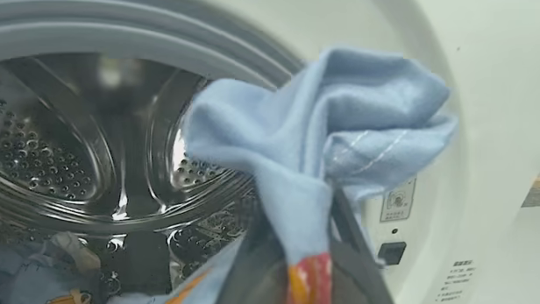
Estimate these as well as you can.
What is the depth value of the surface at (x=539, y=72)? Measure in centimeters.
=> 24.5
What is the depth value of the surface at (x=171, y=3)? Measure in centimeters.
=> 19.2
What is the depth value of the surface at (x=528, y=243)? Measure in centimeters.
=> 124.6
What is the depth value of the surface at (x=512, y=83)? Measure in centimeters.
=> 24.4
What is the depth value of the surface at (x=306, y=44)? Measure in centimeters.
=> 21.4
What is the depth value of the surface at (x=444, y=19)? Measure in centimeters.
=> 21.0
